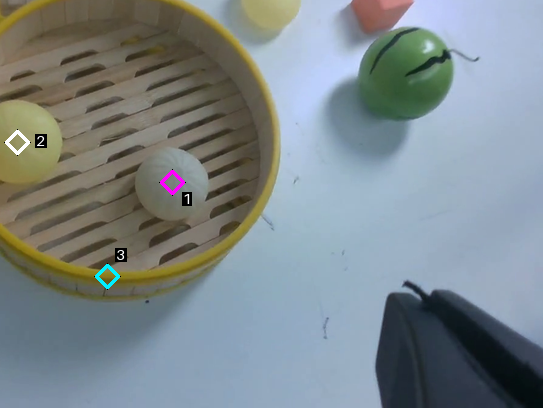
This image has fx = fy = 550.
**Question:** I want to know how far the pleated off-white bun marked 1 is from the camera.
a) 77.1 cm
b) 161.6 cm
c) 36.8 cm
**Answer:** c

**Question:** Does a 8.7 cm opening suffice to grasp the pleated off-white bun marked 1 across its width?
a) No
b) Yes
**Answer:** b

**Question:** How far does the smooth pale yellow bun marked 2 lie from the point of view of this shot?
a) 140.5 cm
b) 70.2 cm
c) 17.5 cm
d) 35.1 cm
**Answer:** d

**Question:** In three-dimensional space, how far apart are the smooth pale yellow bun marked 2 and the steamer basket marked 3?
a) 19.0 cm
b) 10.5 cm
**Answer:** b

